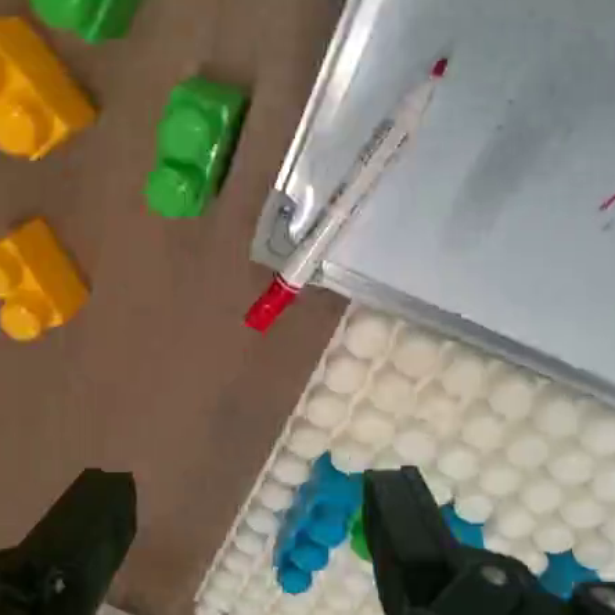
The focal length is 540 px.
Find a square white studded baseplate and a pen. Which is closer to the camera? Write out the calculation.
Square white studded baseplate: pixel (558, 471), depth ≈ 34.0 cm
Pen: pixel (392, 132), depth ≈ 26.2 cm
Compare the depths: 26.2 < 34.0
Closer: pen
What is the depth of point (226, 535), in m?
0.488
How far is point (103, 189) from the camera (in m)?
0.331
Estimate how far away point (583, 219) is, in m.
0.269
